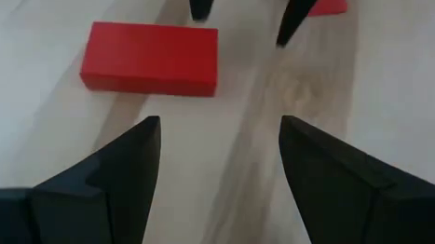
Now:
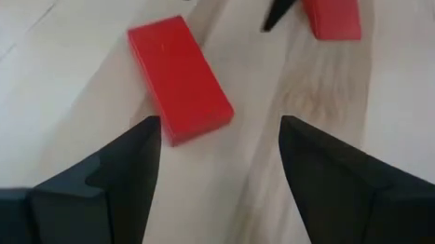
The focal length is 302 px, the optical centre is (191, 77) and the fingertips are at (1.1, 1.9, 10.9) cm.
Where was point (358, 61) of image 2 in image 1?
[343, 35]
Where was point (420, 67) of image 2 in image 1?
[409, 39]
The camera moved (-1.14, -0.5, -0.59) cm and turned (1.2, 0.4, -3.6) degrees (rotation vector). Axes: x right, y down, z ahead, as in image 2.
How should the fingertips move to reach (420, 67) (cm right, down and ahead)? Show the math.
In image 1: (409, 39)
Lens distortion: small
Corrected for the turn = (409, 39) rotated by (-1.2, -0.4, 3.6) degrees = (407, 59)
Parallax in x = 407 - 420 = -13 px
Pixels from centre = 407 - 191 = 216 px
Depth = (focal length × move right - pixels from centre × move ahead) / parallax = (302 × (-1.14) - 216 × (-0.59)) / (-13) = (-344.28 - (-127.44)) / (-13) = -216.84 / (-13) = 16.7 cm
Right of the camera ≈ 12.9 cm
Down from the camera ≈ -0.6 cm
Offset = (right, down, depth) - fingertips = (12.9, -0.6, 16.7) - (1.1, 1.9, 10.9) = (11.8, -2.5, 5.8) cm
Is that point where the fingertips would close? no
